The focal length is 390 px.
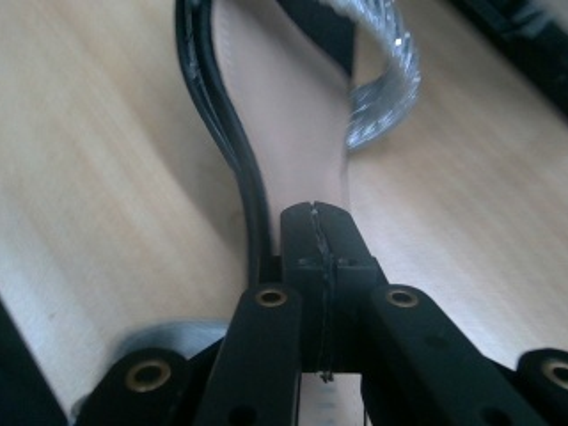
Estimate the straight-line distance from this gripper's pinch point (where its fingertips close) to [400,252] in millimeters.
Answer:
76

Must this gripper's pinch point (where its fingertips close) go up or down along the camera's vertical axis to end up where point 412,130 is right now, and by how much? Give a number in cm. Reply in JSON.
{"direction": "up", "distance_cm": 4.7}

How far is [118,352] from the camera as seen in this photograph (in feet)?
0.511

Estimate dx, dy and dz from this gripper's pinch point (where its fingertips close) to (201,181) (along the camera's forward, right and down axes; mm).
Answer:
(65, -46, -21)

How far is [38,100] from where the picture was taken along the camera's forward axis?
0.185 m

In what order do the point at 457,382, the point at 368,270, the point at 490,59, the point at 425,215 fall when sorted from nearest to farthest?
the point at 457,382
the point at 368,270
the point at 425,215
the point at 490,59

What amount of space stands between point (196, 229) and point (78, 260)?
0.169 ft

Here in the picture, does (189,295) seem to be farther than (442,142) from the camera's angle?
No

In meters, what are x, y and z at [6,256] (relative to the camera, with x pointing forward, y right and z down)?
(0.164, -0.120, 0.019)

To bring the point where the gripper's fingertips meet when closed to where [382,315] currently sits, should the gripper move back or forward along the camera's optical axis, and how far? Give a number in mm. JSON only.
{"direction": "back", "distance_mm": 45}

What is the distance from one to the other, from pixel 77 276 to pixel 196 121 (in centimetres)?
8.8

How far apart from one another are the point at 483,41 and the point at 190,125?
0.161m

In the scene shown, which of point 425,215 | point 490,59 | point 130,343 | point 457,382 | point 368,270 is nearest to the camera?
point 457,382

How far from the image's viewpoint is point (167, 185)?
0.579 ft

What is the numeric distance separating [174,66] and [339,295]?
0.527 ft

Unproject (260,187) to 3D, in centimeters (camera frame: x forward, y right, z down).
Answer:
(13.2, -0.8, -0.9)

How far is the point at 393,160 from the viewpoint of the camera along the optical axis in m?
0.185

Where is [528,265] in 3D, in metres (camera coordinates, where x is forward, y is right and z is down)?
(0.174, 0.110, 0.024)

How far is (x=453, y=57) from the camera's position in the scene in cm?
20.3

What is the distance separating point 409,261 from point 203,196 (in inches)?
3.82

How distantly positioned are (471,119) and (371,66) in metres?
0.057

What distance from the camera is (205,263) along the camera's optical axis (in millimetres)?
167

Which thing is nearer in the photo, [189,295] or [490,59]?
[189,295]

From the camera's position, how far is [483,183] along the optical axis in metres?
0.184

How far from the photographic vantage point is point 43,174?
0.575ft

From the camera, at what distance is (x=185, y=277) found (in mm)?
165

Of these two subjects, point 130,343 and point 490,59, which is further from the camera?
point 490,59
